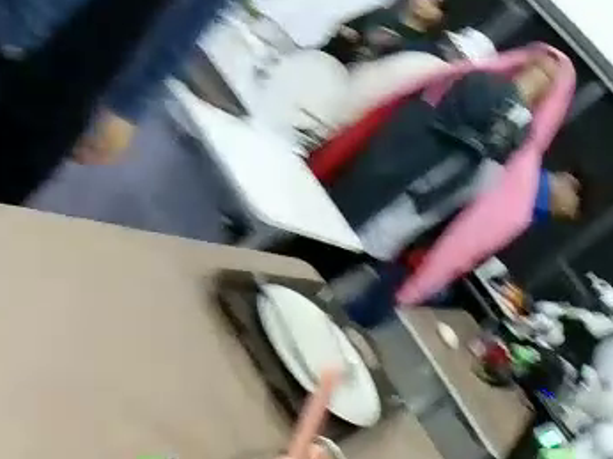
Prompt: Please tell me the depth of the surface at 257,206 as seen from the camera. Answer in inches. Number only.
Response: 53.6

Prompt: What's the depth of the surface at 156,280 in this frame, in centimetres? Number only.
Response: 77.9

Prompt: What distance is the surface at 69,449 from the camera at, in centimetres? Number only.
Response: 48.2

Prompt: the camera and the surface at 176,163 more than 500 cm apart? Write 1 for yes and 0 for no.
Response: 0

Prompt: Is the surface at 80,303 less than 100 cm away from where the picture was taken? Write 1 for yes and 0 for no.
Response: 1

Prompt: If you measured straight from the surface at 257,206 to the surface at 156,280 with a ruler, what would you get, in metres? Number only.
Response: 0.600

